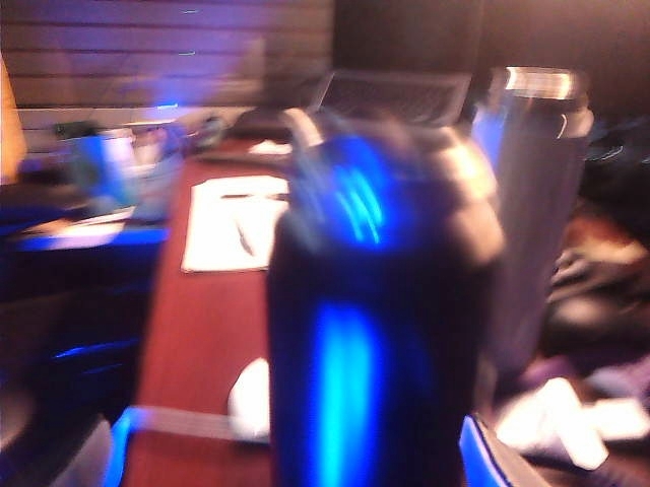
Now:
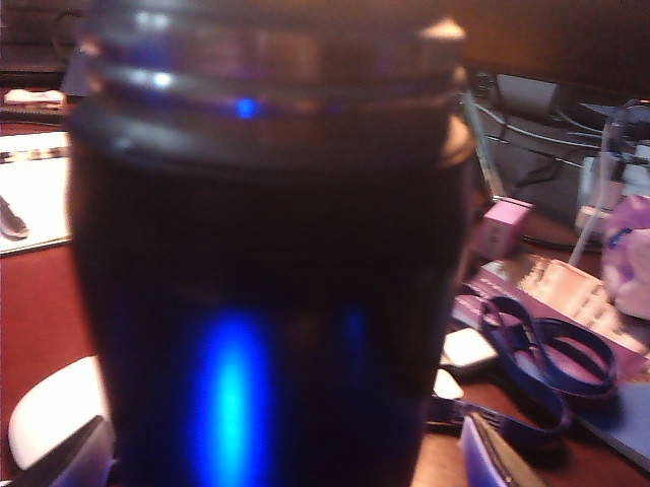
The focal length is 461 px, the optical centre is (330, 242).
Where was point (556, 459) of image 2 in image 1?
out of view
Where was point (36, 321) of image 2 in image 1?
[253, 321]
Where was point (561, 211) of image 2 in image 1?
out of view
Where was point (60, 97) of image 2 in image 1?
[292, 150]
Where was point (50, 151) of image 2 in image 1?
[277, 195]
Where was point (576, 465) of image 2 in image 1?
out of view
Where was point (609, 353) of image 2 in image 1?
out of view
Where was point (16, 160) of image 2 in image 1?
[256, 196]
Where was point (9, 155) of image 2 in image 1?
[252, 195]
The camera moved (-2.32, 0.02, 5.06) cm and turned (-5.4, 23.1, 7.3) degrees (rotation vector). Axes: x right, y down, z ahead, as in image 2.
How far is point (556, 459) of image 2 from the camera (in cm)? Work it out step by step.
Match in image 1: out of view, so can't triangulate
Depth ≈ 22.9 cm
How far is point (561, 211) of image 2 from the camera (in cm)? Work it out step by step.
Match in image 1: out of view, so can't triangulate
Depth ≈ 52.9 cm
